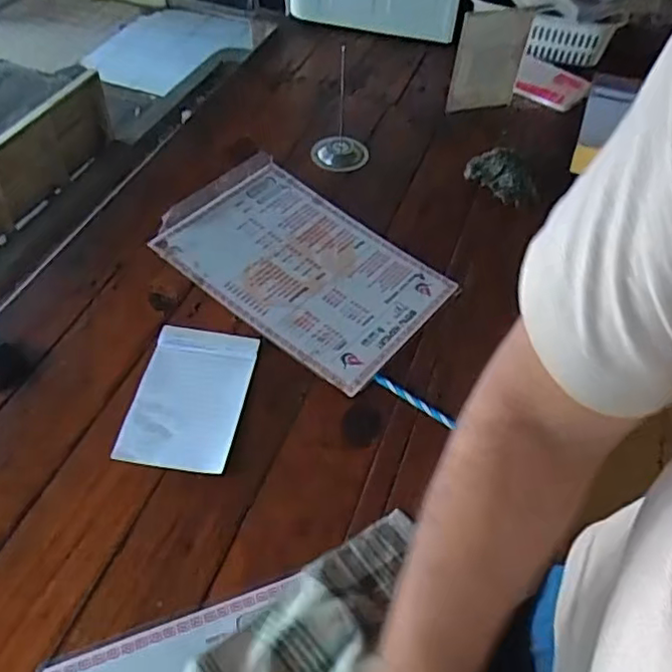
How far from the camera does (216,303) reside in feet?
2.25

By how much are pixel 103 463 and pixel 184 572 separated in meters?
0.13

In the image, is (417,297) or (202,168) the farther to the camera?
(202,168)

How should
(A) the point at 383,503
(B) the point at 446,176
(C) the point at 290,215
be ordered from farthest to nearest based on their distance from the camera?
(B) the point at 446,176
(C) the point at 290,215
(A) the point at 383,503

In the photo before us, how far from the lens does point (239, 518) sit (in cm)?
54.6

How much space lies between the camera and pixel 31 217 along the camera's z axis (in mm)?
2513

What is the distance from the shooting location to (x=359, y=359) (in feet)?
2.12

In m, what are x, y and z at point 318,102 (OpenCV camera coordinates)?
(-0.028, -0.374, 0.999)

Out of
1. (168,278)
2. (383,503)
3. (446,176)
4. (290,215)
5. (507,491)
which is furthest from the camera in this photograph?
(446,176)

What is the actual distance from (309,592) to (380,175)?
0.59m

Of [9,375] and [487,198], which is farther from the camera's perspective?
[487,198]

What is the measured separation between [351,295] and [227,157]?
36.9 centimetres

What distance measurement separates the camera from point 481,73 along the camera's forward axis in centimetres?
94.5

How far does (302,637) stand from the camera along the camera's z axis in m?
0.46

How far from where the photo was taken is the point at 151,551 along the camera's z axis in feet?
1.70

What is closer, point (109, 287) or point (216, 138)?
point (109, 287)

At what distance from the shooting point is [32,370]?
0.63 m

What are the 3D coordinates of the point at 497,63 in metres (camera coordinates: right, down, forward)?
(0.243, -0.410, 0.946)

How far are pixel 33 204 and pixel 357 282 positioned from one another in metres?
2.23

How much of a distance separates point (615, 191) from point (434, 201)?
603 millimetres

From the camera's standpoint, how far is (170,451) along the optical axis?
0.57 meters

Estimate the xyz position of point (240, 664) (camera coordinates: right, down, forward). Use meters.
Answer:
(-0.069, 0.238, 0.449)

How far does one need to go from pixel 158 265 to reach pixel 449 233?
36.5 centimetres
